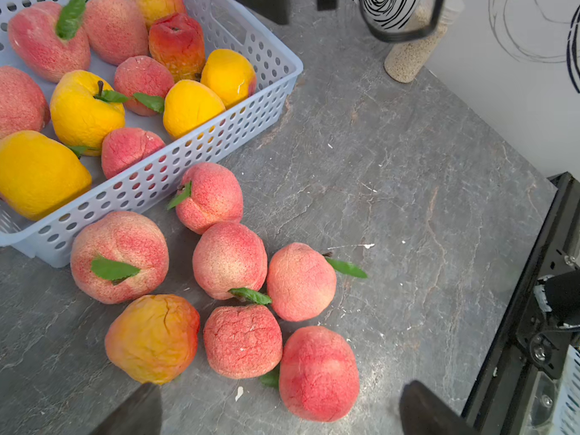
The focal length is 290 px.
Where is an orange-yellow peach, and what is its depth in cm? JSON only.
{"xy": [152, 336], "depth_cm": 20.9}
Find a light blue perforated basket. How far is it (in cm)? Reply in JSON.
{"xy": [180, 165], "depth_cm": 29.1}
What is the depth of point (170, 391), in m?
0.250
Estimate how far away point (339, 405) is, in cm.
22.6
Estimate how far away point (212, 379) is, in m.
0.263
